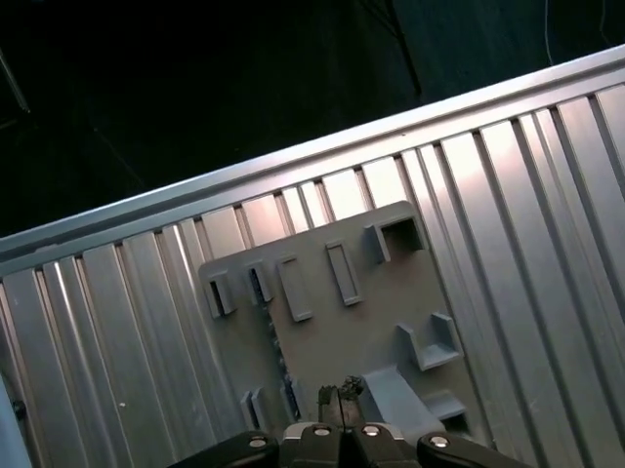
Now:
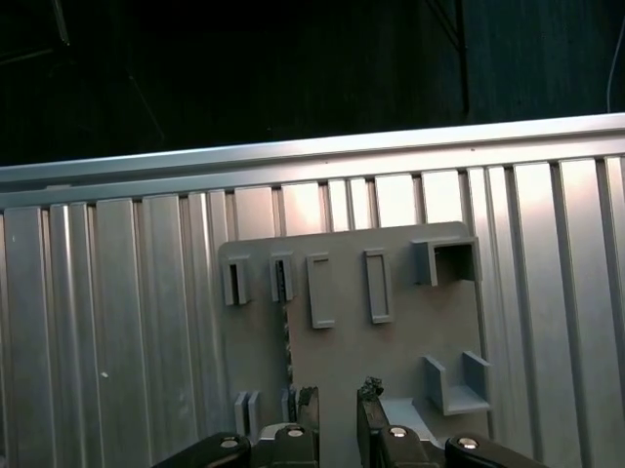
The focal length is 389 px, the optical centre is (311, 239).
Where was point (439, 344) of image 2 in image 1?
[409, 311]
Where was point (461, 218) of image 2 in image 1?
[405, 197]
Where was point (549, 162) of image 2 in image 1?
[471, 131]
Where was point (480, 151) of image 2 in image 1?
[410, 135]
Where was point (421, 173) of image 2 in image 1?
[361, 165]
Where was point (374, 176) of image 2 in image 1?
[321, 178]
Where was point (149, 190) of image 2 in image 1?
[127, 233]
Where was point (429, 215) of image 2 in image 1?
[376, 201]
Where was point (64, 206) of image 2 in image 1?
[55, 263]
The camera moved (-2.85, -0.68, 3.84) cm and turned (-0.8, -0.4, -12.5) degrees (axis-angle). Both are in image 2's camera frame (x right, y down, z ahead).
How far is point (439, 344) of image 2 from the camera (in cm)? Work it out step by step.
In image 1: (409, 311)
Lens distortion: small
Without the rotation = (409, 311) rotated by (0.8, 0.4, 12.5) degrees = (394, 325)
Shift in x = 394 - 439 = -45 px
Pixels from centre = 394 - 311 = 83 px
Depth = (focal length * move right - pixels from centre * move ahead) / shift = (389 * (-2.85) - 83 * 3.84) / (-45) = (-1108.65 - 318.72) / (-45) = -1427.37 / (-45) = 31.7 cm
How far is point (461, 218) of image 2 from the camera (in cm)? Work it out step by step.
In image 1: (405, 197)
Lens distortion: small
Without the rotation = (405, 197) rotated by (0.8, 0.4, 12.5) degrees = (415, 213)
Shift in x = 415 - 461 = -46 px
Pixels from centre = 415 - 311 = 104 px
Depth = (focal length * move right - pixels from centre * move ahead) / shift = (389 * (-2.85) - 104 * 3.84) / (-46) = (-1108.65 - 399.36) / (-46) = -1508.01 / (-46) = 32.8 cm
